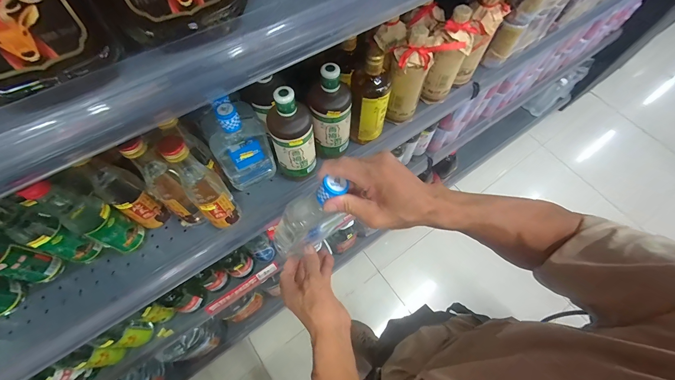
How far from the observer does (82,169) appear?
0.377 metres

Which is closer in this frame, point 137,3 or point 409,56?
point 137,3

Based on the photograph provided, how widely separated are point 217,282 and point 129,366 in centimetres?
33.7

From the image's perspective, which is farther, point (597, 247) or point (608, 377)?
point (597, 247)

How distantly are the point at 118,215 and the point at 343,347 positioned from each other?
0.378m

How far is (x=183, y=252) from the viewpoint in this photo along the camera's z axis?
537 millimetres

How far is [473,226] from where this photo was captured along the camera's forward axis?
32.6 centimetres

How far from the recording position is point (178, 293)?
2.162ft

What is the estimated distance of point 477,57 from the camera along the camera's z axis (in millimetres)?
611

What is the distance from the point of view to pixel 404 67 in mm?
505

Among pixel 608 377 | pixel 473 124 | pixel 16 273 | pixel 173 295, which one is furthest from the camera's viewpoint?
pixel 473 124

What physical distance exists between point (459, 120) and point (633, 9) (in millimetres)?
883

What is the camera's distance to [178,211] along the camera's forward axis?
47.6 centimetres

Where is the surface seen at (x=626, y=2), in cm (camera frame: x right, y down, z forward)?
(96.5, -62.8, 99.0)

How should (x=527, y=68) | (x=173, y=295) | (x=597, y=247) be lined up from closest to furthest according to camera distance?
(x=597, y=247)
(x=173, y=295)
(x=527, y=68)

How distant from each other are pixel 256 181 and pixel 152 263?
0.746 feet

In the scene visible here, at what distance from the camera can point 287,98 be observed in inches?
16.65

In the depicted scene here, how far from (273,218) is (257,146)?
17.8 centimetres

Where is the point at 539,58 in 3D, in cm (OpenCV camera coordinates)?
(61.4, -39.9, 90.0)

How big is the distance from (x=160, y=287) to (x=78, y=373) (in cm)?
32.9

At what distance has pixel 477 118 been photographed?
1.015 meters

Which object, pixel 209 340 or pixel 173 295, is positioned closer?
pixel 173 295

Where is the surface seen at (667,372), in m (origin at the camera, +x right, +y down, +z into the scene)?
(0.193, 0.106, 0.173)
